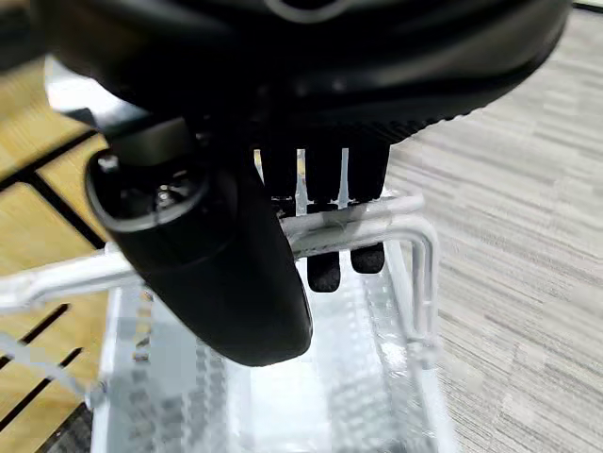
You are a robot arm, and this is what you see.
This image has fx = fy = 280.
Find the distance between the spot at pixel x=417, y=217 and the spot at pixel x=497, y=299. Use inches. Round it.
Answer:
27 in
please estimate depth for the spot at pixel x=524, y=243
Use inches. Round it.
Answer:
29 in
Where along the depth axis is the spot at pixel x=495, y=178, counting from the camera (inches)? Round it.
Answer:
35 in
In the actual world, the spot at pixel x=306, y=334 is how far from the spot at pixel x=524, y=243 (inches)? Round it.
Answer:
34 in
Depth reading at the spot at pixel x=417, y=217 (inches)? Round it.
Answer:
4 in
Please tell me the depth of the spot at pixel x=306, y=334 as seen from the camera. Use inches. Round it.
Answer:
3 in
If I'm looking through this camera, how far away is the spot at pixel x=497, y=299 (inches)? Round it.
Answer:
25 in
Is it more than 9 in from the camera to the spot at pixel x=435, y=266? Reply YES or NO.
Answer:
NO
